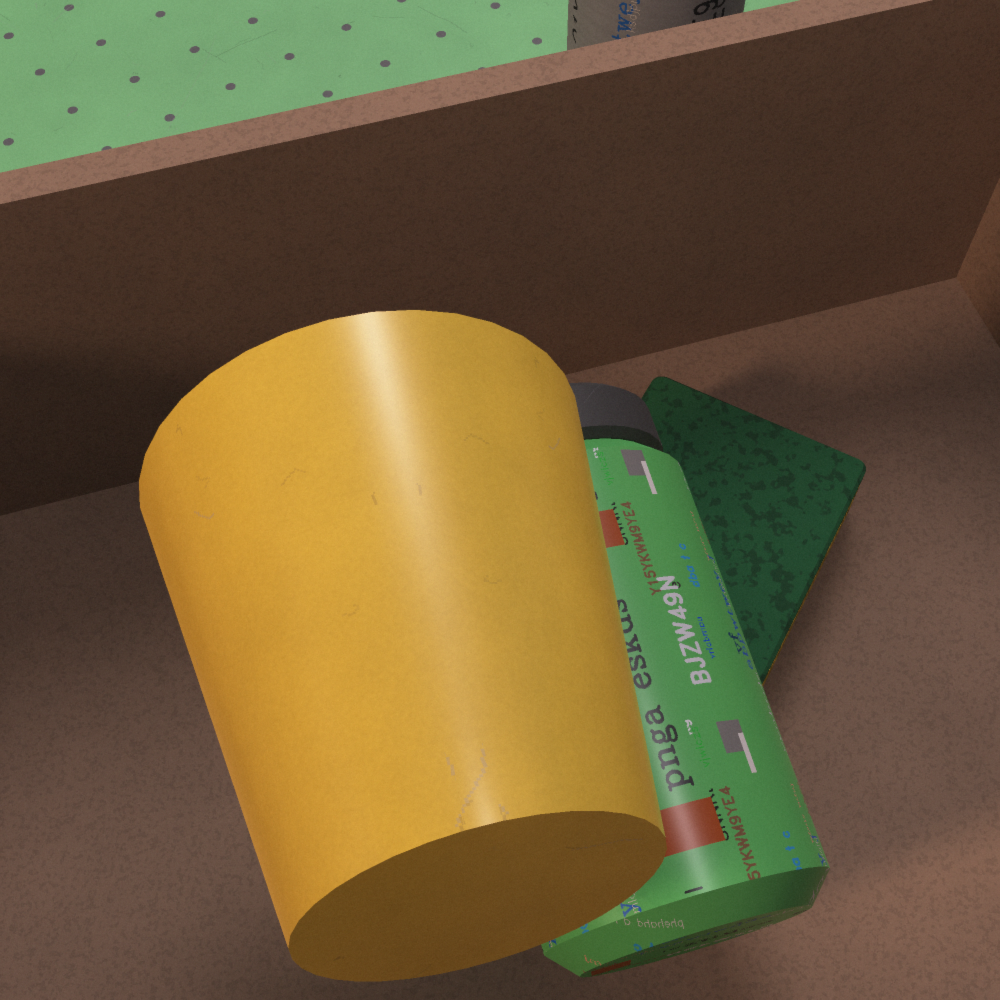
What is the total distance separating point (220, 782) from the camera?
0.34 meters

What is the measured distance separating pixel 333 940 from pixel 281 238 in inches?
7.14

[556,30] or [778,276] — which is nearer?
[778,276]

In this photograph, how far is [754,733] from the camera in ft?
0.87

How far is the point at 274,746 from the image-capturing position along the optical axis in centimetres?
19.1

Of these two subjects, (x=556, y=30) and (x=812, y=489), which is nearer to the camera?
(x=812, y=489)

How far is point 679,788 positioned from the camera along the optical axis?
251mm

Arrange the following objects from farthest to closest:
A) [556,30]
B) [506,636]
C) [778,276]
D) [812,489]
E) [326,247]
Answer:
[556,30] → [778,276] → [812,489] → [326,247] → [506,636]

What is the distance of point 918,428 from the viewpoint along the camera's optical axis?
38.7cm

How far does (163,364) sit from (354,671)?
7.12 inches

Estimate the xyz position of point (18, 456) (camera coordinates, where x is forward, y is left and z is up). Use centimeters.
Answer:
(35.8, 13.4, 1.2)

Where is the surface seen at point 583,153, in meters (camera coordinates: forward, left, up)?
(0.321, -0.021, 0.087)

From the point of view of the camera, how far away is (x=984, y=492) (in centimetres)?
37.6

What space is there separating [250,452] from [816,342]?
246mm

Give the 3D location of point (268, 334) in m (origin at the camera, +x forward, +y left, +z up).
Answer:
(0.344, 0.062, 0.045)

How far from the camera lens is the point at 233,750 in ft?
0.66

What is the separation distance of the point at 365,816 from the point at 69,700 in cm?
19.6

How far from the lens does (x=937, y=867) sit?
32.0 centimetres

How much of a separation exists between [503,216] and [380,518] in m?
0.16

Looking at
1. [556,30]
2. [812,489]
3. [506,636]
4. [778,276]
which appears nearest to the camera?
[506,636]

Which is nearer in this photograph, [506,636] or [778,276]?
[506,636]

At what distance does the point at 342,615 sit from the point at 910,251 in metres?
0.27

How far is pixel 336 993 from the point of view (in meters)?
0.31
